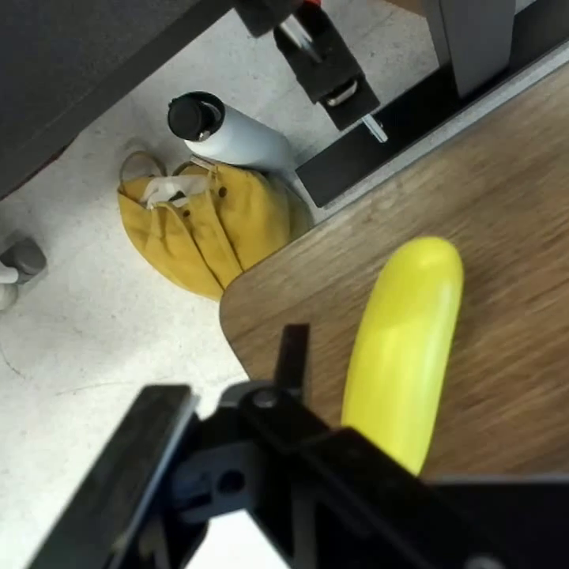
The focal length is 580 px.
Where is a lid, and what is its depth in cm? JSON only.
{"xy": [197, 107], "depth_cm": 65.5}
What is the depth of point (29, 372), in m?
1.028
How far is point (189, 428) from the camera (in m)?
0.105
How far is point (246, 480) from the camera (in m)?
0.103
